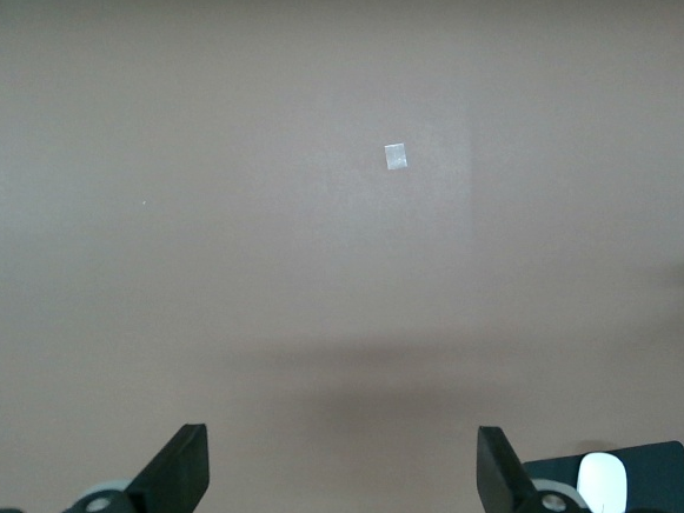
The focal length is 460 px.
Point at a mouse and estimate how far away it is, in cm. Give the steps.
Position in the image: (602, 477)
Edge pixels: (577, 488), (626, 488)
Size in the image = 626 - 577 = 49 px
Real size ≈ 6.1 cm
Distance = focal length × real size / size in the image = 460 × 6.1 / 49 = 57.3 cm
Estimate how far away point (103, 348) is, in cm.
59.4
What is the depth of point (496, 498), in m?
0.124
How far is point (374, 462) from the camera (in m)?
0.585
